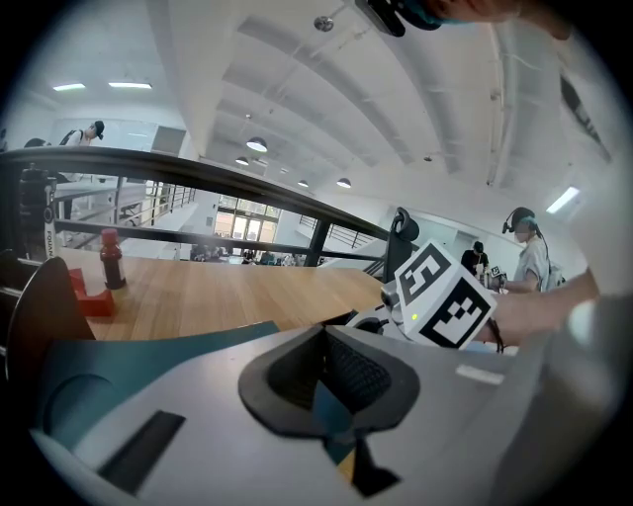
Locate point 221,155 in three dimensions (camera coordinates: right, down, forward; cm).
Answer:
(-387.7, -384.5, 474.0)

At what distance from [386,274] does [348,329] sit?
0.709m

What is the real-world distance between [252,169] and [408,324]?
7.212m

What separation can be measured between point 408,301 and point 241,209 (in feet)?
23.103

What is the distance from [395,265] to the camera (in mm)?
762

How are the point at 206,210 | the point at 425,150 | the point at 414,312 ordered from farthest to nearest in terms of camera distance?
1. the point at 206,210
2. the point at 425,150
3. the point at 414,312

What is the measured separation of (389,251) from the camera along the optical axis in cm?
70.4

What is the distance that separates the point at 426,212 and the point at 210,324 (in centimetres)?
529.1

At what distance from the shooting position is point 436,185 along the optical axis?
361.8 centimetres

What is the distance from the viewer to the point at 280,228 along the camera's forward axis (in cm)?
667.8

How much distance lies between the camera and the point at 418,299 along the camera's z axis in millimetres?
104

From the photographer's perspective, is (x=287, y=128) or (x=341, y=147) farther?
(x=341, y=147)

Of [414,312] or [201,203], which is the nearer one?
[414,312]

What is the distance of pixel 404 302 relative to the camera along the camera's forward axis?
0.390 feet

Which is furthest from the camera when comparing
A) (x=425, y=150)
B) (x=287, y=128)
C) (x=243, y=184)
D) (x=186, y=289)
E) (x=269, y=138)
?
(x=269, y=138)

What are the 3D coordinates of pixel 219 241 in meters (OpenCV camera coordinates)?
(-0.346, -0.034, 0.465)

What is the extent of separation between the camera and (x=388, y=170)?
471.1 centimetres

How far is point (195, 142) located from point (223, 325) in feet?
20.252

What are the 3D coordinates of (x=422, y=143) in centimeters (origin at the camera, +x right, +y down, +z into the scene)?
(276.0, -284.4, 293.0)

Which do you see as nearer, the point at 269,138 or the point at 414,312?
the point at 414,312

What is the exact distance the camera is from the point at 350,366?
0.238 feet

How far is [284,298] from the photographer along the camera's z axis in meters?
0.333

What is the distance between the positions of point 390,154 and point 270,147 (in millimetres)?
4502
